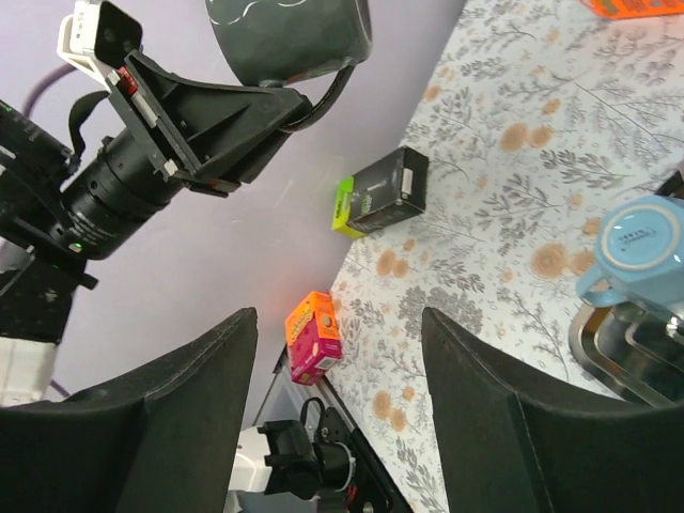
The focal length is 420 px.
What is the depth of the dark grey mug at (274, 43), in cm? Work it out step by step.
Real span ≈ 9.5 cm
Edges: (219, 43), (371, 43)
Span in pixels = 371 - 219 = 152 px
Distance from the camera = focal length × real span / span in pixels = 420 × 9.5 / 152 = 26.2 cm
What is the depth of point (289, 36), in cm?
25.3
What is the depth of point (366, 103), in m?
0.756
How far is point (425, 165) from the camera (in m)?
0.661
